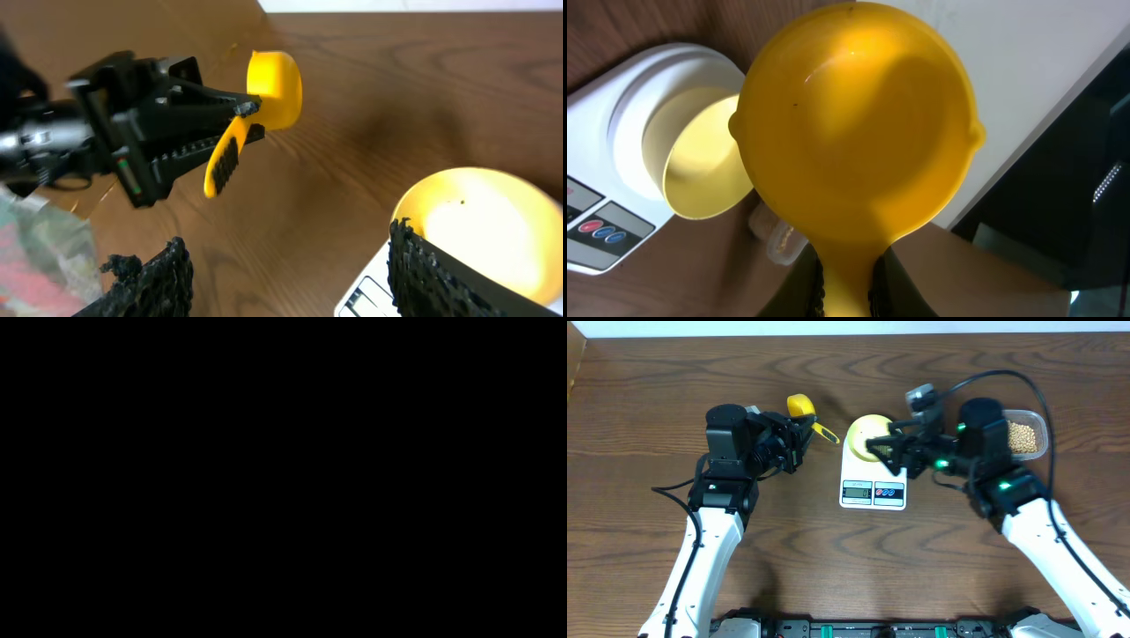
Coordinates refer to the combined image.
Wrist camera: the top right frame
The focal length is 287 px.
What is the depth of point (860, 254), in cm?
8.2
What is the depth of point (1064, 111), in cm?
46.6
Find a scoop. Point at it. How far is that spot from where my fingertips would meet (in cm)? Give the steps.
Where the fingertips would meet: at (848, 260), depth ~ 9.5 cm
Scoop: at (857, 123), depth ~ 9.6 cm
Forward = object depth - fingertip depth = 9.6 - 9.5 = 0.1 cm
Right of the fingertips ~ 0.3 cm
Down from the fingertips ~ -4.5 cm
Distance = sqrt(forward**2 + right**2 + down**2) = sqrt(0.1**2 + 0.3**2 + (-4.5)**2) = 4.5 cm
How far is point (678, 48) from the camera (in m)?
0.234
